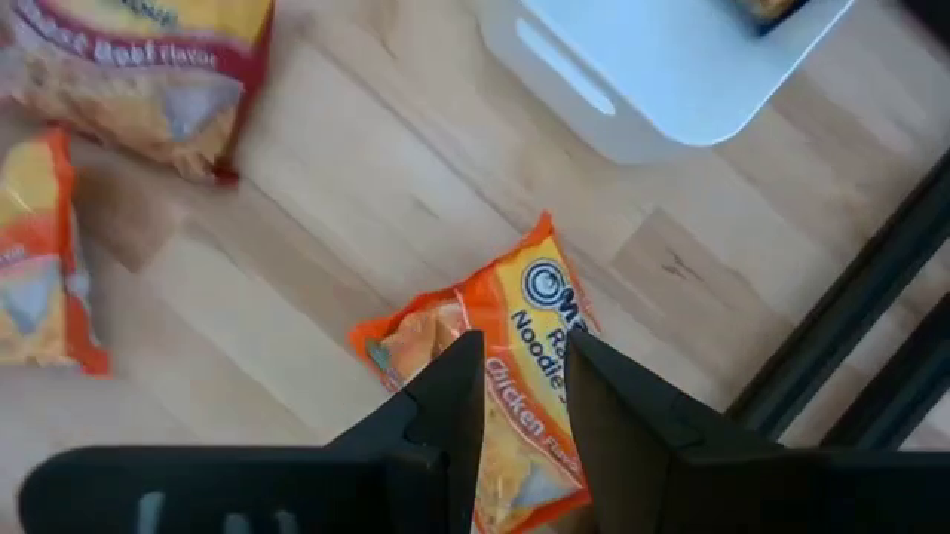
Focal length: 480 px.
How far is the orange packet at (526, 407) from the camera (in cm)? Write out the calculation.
True span ≈ 12.2 cm
Endpoints: (453, 285), (584, 503)
Span in the image = √((584 - 453)² + (503 - 285)²) = 254 px
Distance from the camera = focal length · true span / span in the image = 480 · 12.2 / 254 = 23.1 cm
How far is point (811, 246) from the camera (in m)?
0.26
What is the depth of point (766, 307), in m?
0.25
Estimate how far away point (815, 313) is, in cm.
25.1
